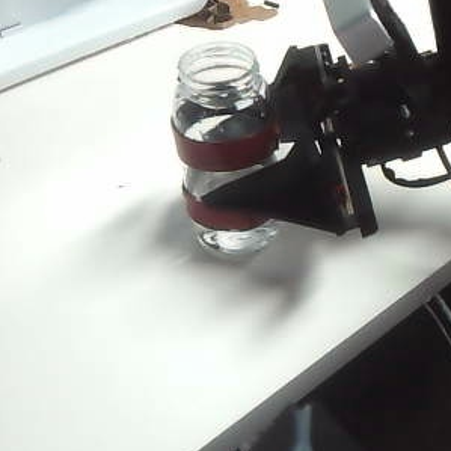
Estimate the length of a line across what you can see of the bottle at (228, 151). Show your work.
True span ≈ 13.5 cm
Edges: (212, 42), (244, 256)
Span in pixels = √((244 − 212)² + (256 − 42)²) = 216 px
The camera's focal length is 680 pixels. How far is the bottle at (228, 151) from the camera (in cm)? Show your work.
Depth = focal length × true span ÷ span in pixels = 680 × 13.5 ÷ 216 = 42.5 cm
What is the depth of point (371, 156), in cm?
39.8
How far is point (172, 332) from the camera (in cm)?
42.4
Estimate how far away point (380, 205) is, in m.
0.50
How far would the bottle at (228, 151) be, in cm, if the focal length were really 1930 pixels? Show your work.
Depth = focal length × true span ÷ span in pixels = 1930 × 13.5 ÷ 216 = 120.6 cm
